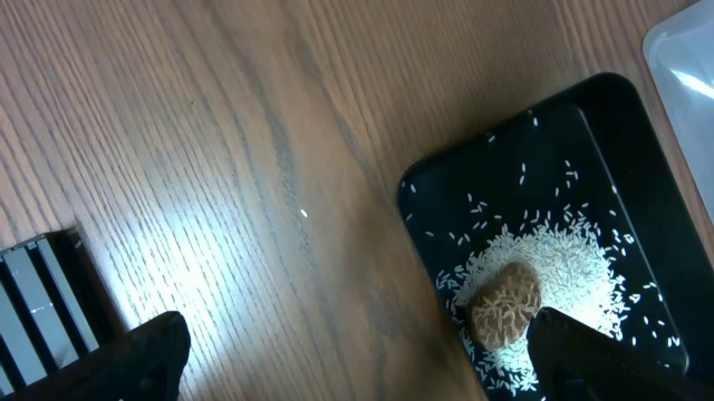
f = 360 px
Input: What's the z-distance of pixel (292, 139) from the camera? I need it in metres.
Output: The depth of pixel (292, 139) is 0.256 m.
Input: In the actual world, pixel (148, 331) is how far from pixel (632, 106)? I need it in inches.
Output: The segment joining pixel (148, 331) and pixel (632, 106) has a length of 11.9 in.
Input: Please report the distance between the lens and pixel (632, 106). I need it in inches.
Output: From where the picture was taken, pixel (632, 106) is about 9.7 in away.
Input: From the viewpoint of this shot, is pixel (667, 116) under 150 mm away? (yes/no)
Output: no
